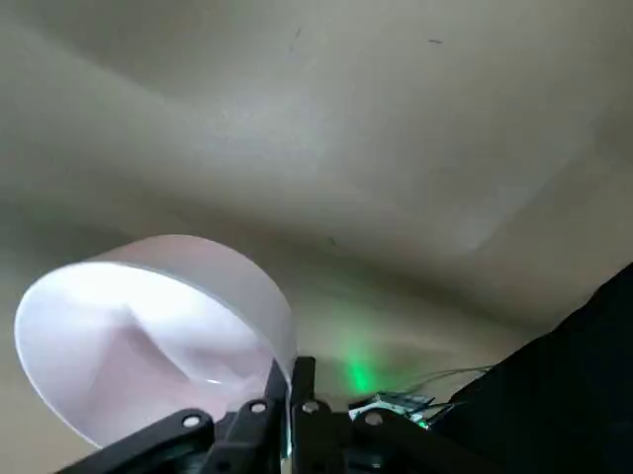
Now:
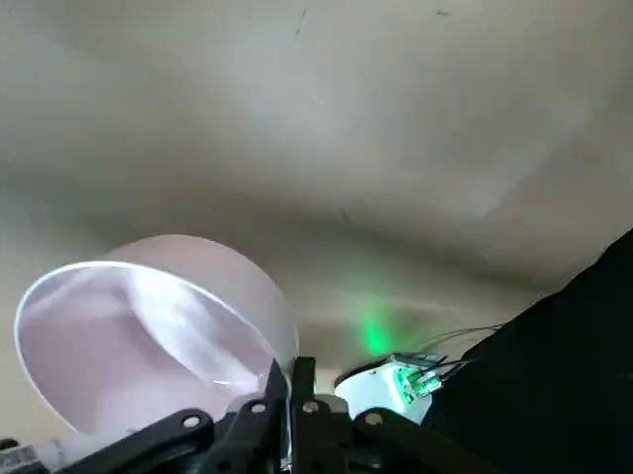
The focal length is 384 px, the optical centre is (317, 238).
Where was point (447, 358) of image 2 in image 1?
[434, 401]
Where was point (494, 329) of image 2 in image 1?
[483, 371]
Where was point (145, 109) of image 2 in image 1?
[132, 120]
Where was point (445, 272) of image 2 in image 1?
[435, 307]
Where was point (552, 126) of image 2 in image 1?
[542, 162]
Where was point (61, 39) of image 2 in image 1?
[49, 43]
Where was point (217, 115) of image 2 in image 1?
[206, 130]
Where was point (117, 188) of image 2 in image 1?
[97, 201]
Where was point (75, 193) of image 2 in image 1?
[52, 204]
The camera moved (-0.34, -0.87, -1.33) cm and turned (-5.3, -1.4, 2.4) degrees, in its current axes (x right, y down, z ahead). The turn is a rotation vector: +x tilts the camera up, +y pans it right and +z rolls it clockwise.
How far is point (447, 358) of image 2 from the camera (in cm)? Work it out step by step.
Same point in image 1: (434, 401)
Lens distortion: small
Corrected for the turn = (434, 401) rotated by (5.3, 1.4, -2.4) degrees = (446, 357)
Parallax in x = 446 − 447 = -1 px, too small to triangulate
Depth ≈ 82.8 cm
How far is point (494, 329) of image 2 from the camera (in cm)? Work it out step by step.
Same point in image 1: (483, 371)
Lens distortion: small
Corrected for the turn = (483, 371) rotated by (5.3, 1.4, -2.4) degrees = (494, 327)
Parallax in y = 327 − 329 = -2 px, too small to triangulate
Depth ≈ 76.4 cm
